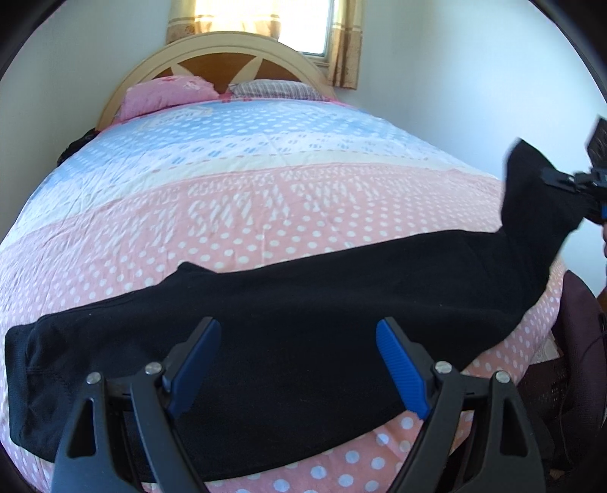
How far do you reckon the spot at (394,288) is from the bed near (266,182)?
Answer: About 24.6cm
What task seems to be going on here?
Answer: A black piece of clothing is being spread out or folded using grippers.
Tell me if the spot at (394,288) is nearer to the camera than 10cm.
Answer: No
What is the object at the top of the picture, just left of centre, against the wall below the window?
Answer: A curved headboard
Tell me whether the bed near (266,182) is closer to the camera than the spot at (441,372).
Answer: No
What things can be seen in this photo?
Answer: A bed with a headboard, two pillows, a polka-dot bedspread, a black garment, a window with curtains, and gripper jaws.
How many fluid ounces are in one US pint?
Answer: 16 fluid ounces
